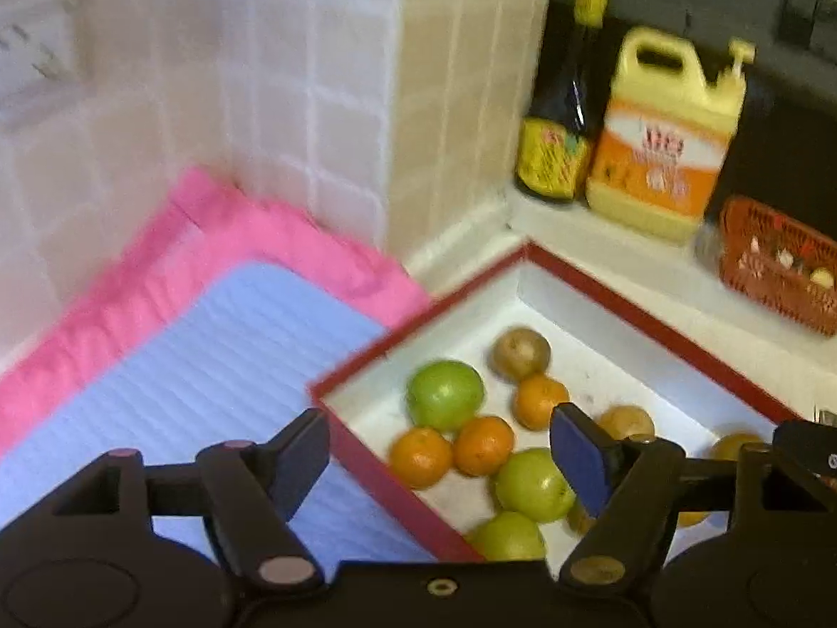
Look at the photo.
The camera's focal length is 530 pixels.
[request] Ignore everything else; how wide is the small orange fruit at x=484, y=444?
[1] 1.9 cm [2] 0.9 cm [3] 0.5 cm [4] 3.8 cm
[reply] [4] 3.8 cm
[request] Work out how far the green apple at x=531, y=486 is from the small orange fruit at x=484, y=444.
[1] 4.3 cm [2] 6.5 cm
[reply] [1] 4.3 cm
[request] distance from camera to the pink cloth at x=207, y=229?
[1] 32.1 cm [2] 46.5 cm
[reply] [2] 46.5 cm
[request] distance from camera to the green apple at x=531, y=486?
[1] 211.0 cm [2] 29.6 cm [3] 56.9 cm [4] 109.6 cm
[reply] [2] 29.6 cm
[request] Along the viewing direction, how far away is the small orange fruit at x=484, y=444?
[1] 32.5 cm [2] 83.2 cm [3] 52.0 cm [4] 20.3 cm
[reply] [1] 32.5 cm
